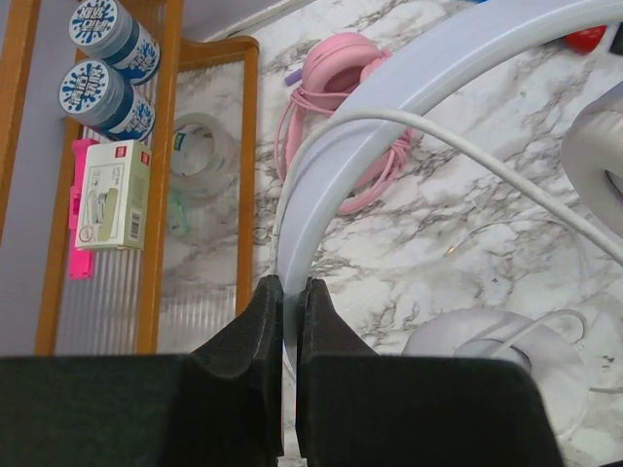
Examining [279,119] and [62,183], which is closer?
[62,183]

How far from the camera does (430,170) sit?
0.495 meters

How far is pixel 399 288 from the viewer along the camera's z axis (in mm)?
476

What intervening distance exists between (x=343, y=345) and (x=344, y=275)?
0.417 m

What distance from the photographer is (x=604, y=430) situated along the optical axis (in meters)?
0.395

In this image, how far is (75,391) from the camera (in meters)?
0.031

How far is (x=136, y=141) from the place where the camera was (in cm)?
39.4

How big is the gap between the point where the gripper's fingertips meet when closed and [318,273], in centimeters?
35.7

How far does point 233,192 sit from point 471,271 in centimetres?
34.0

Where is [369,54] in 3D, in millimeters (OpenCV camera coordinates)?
(65, -218, 450)

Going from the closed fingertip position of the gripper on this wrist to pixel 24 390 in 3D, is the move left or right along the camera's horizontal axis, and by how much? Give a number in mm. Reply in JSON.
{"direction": "left", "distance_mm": 17}

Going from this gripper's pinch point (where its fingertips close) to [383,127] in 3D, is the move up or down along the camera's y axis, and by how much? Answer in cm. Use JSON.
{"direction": "up", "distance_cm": 4.7}

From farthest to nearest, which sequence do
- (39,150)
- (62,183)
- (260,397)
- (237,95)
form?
1. (237,95)
2. (39,150)
3. (62,183)
4. (260,397)

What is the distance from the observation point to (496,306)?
44.4cm

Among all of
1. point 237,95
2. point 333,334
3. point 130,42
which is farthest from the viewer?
point 237,95

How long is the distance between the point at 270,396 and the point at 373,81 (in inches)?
3.45

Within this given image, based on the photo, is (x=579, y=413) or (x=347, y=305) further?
(x=347, y=305)

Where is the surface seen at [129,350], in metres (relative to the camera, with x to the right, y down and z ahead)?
(-0.186, 0.114, 0.382)

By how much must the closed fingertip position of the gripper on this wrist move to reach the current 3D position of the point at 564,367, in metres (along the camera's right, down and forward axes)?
(0.127, 0.043, 0.033)

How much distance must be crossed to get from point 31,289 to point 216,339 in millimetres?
489

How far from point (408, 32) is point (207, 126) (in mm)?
316

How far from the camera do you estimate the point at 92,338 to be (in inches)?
15.73

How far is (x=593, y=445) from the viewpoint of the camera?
396 mm

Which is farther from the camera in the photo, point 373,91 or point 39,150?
point 39,150

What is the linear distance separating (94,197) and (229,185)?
200 millimetres

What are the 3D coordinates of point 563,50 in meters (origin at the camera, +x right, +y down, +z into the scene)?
(0.319, -0.241, 0.484)

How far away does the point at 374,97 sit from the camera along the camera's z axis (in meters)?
0.105
